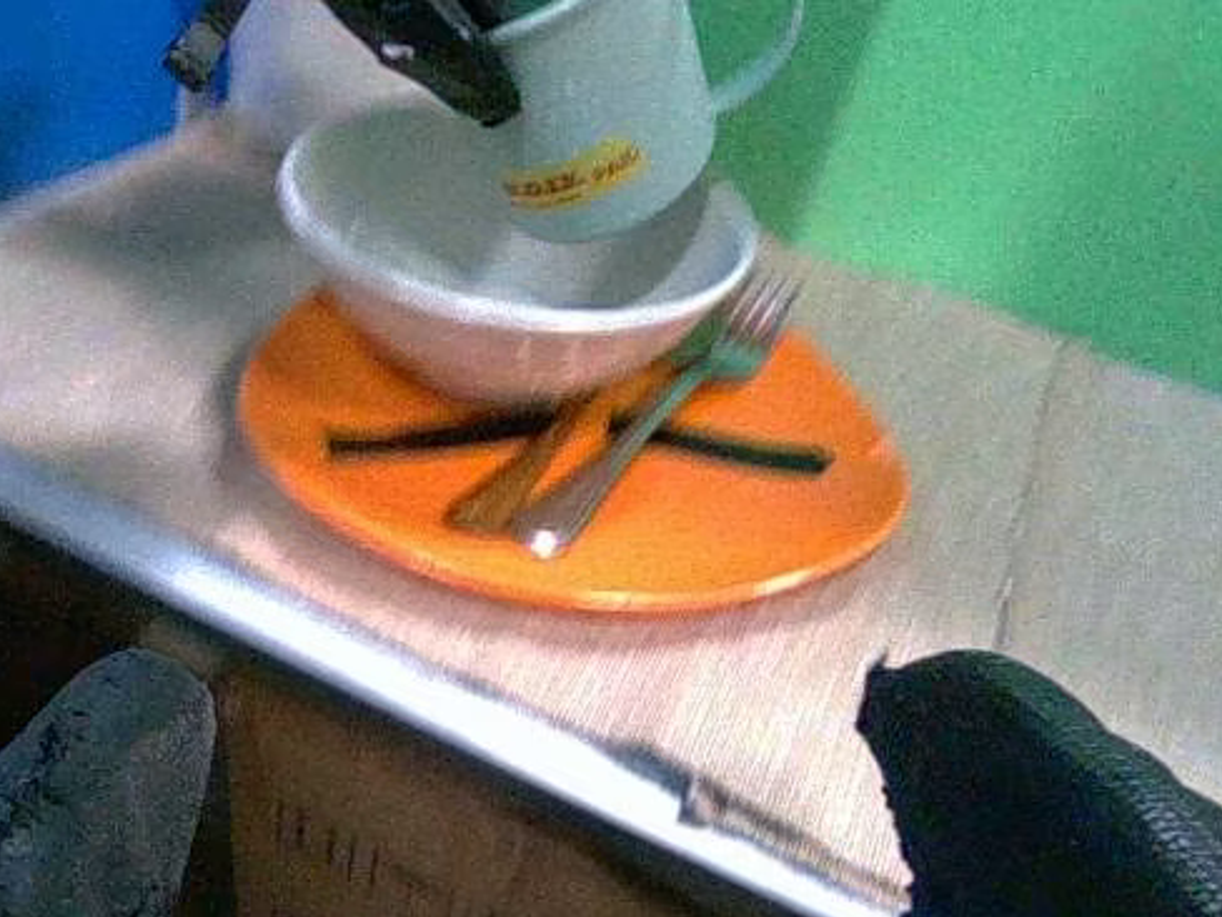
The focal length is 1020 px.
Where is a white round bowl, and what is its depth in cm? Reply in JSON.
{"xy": [484, 311], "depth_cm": 29.3}
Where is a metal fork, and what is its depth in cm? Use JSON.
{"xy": [547, 524], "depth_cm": 33.2}
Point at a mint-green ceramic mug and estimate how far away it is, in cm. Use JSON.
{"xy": [607, 139], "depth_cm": 29.7}
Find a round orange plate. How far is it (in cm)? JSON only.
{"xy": [697, 532], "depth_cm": 33.9}
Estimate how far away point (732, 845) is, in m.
0.280
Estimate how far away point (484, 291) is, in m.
0.398
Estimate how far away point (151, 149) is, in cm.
51.6
